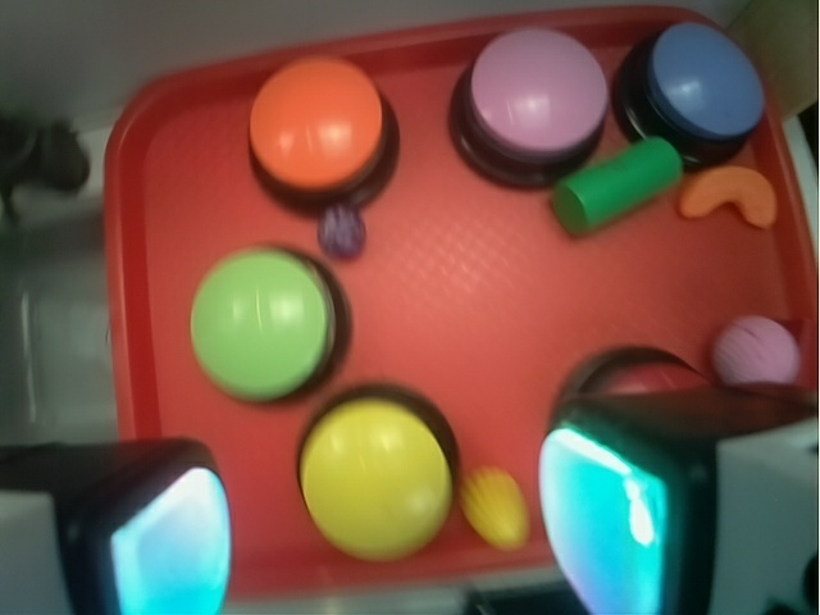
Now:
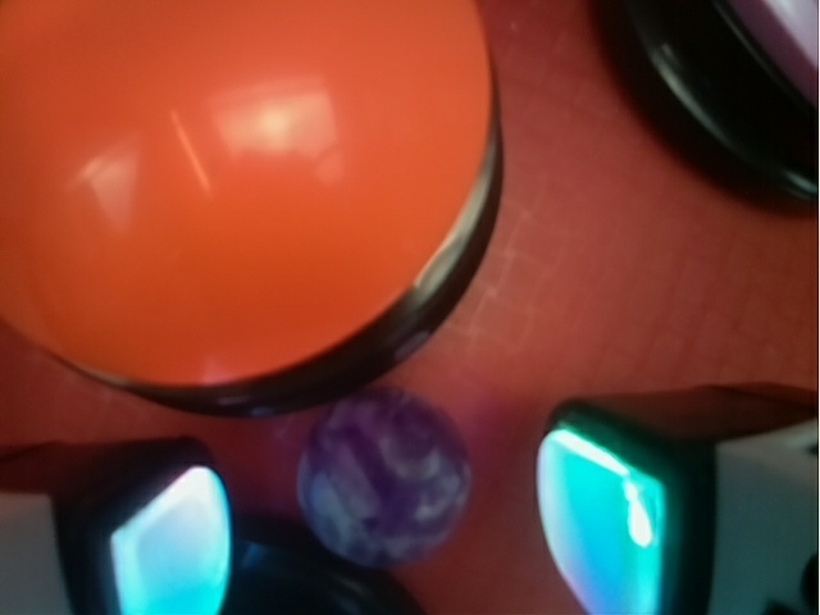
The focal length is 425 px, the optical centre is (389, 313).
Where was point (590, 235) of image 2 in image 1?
[431, 182]
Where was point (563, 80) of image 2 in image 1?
[435, 130]
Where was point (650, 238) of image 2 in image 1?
[453, 187]
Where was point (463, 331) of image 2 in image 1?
[380, 203]
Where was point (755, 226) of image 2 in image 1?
[498, 191]
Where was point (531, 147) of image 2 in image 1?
[418, 150]
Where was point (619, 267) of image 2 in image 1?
[439, 194]
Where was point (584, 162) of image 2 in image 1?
[435, 158]
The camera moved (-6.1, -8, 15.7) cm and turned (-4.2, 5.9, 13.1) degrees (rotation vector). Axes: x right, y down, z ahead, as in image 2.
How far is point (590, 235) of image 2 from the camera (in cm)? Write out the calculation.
Same point in image 1: (431, 182)
Lens distortion: small
With the camera's turn undone = (431, 182) rotated by (4.2, -5.9, -13.1) degrees = (353, 146)
Parallax in x = 353 - 590 = -237 px
Pixels from centre = 353 - 389 = -36 px
Depth = (focal length × move right - pixels from centre × move ahead) / parallax = (425 × (-6.1) - (-36) × 15.7) / (-237) = (-2592.5 - (-565.2)) / (-237) = -2027.3 / (-237) = 8.6 cm
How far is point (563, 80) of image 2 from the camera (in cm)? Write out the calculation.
Same point in image 1: (435, 130)
Lens distortion: too large to triangulate
Depth ≈ 8.5 cm
